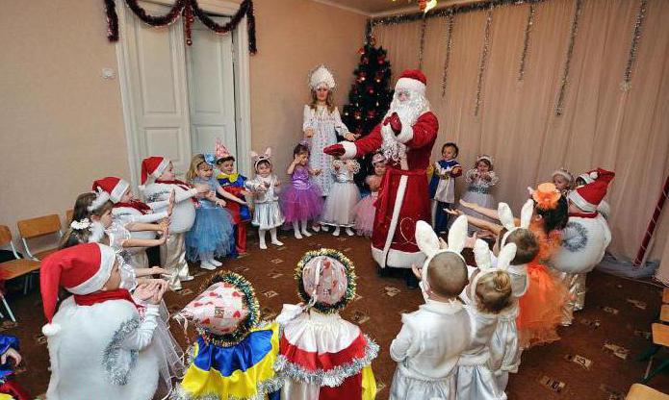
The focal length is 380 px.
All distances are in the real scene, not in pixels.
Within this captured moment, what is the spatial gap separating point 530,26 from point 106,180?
492cm

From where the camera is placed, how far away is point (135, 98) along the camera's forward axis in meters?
4.18

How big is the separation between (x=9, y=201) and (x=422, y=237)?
384 centimetres

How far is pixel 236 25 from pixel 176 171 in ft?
6.53

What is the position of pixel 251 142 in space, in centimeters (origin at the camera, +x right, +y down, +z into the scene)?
(-114, -79, 519)

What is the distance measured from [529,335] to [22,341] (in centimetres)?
356

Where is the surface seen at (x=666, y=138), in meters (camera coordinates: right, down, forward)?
(3.52, -0.65, 3.99)

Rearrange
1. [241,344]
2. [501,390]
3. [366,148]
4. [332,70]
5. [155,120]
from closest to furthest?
[241,344]
[501,390]
[366,148]
[155,120]
[332,70]

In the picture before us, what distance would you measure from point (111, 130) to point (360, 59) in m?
3.77

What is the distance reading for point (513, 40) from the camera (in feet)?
15.7

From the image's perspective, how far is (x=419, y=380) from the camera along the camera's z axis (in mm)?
1688

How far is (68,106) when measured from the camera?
3.67m

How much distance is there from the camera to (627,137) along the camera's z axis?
13.8 feet

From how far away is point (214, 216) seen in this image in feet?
12.5

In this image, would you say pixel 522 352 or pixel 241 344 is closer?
pixel 241 344

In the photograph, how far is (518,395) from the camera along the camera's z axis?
2.33 m

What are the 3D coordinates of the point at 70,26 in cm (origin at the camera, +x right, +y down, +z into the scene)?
(-250, -165, 357)

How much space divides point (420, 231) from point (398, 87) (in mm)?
2096

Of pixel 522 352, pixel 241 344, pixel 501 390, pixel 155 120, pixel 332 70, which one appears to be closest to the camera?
pixel 241 344

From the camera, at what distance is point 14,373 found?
2.38 metres

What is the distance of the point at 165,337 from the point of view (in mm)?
2234

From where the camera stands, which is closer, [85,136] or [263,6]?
[85,136]

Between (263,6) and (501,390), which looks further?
(263,6)
